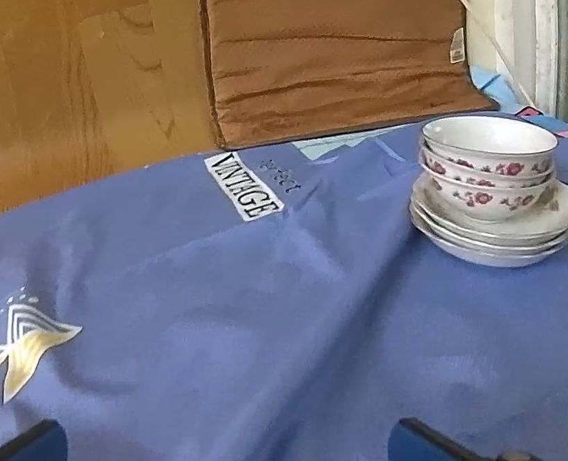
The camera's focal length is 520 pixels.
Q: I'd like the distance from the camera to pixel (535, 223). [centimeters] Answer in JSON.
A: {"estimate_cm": 31.7}
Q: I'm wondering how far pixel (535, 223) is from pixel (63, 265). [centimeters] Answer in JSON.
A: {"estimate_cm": 35.2}
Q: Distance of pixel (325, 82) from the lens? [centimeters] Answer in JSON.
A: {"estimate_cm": 64.8}
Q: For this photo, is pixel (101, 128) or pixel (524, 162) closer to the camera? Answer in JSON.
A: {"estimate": "pixel (524, 162)"}
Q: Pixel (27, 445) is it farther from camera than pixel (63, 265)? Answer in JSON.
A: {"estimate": false}
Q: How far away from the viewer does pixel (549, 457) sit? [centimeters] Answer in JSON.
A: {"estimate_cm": 19.4}
